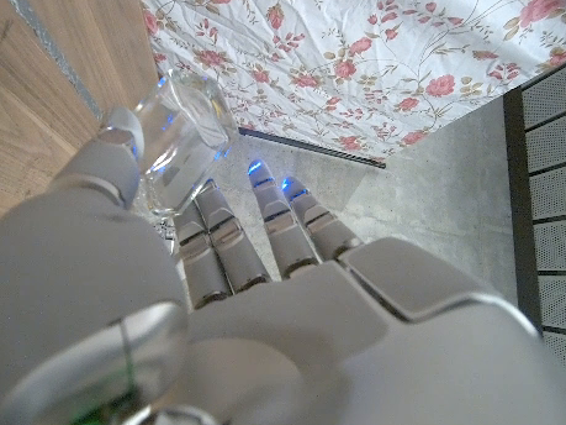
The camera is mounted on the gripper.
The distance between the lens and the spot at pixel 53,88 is 1.0 feet.
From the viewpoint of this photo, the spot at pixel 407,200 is 4.0 feet away.
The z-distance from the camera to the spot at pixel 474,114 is 4.6 feet.
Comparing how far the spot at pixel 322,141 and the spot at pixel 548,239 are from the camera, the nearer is the spot at pixel 322,141.
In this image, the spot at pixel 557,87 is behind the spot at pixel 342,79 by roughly 1.9 feet.
